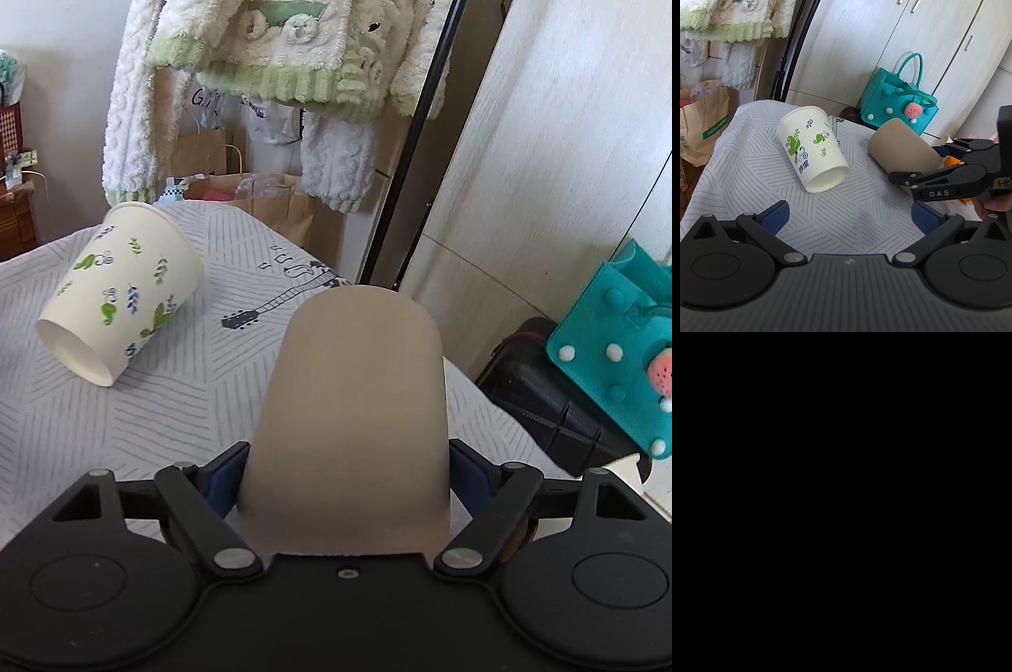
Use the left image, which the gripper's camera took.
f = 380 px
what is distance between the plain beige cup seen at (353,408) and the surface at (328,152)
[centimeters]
approx 81.1 centimeters
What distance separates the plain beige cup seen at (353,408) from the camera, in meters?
That's 0.111 meters.
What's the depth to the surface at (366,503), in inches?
Approximately 3.6 inches.
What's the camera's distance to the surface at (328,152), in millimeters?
I'd say 796 millimeters.
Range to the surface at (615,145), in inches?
Approximately 17.9 inches.
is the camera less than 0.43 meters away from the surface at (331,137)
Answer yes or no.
No.
